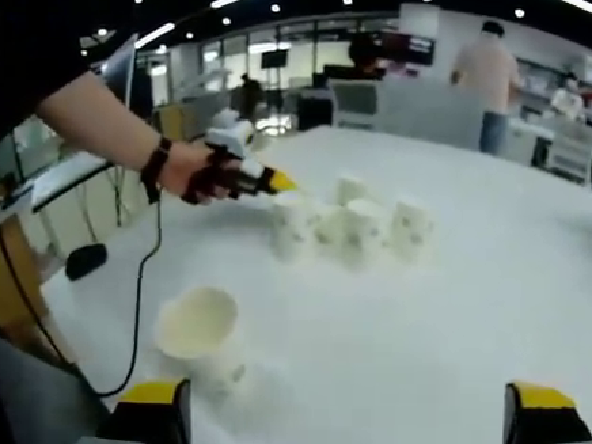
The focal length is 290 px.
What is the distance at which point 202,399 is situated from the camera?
223 millimetres

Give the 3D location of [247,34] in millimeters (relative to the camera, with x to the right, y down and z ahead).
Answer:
(-1135, -3838, 4959)

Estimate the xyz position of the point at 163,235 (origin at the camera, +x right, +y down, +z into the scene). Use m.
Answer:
(-0.248, 0.018, 0.499)

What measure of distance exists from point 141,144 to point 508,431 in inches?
18.96

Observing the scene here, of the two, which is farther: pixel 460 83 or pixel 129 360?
pixel 460 83

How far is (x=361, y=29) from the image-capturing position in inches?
178.41

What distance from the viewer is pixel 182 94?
15.882 ft

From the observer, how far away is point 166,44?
452.0 centimetres

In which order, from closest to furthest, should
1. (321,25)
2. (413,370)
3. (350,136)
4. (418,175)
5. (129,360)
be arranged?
(413,370)
(129,360)
(418,175)
(350,136)
(321,25)

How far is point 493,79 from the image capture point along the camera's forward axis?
5.574 feet

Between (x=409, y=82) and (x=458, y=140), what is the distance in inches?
12.75

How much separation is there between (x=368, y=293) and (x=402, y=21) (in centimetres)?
542.5

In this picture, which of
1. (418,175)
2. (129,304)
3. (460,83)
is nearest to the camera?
(129,304)

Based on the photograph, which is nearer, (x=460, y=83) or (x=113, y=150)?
(x=113, y=150)

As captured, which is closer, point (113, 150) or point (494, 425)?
point (494, 425)

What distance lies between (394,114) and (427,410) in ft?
3.846

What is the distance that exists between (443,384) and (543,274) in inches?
11.12

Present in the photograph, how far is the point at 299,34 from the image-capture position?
4894mm

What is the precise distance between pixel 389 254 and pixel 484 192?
0.406 meters

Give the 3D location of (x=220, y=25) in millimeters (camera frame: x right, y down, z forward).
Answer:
(-1732, -4113, 4854)

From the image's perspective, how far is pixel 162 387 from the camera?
0.088 meters

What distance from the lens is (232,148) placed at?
1.429ft

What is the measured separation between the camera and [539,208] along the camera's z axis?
523mm
